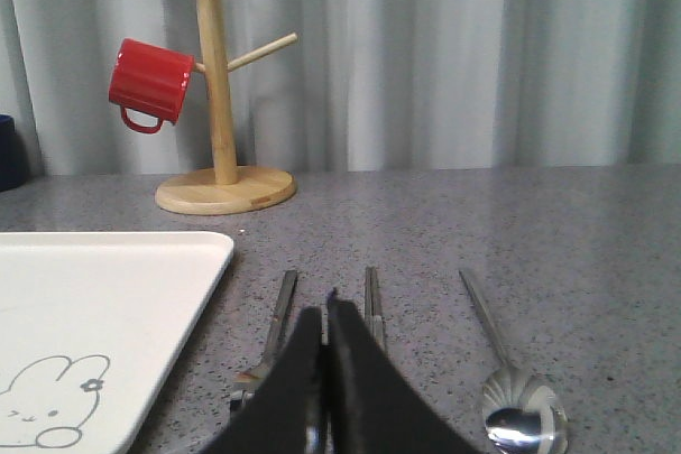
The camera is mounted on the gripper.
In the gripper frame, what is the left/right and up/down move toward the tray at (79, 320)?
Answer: left by 15.7 centimeters; down by 12.8 centimeters
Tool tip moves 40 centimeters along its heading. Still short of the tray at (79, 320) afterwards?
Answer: nope
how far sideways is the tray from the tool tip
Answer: left by 15.7 centimeters
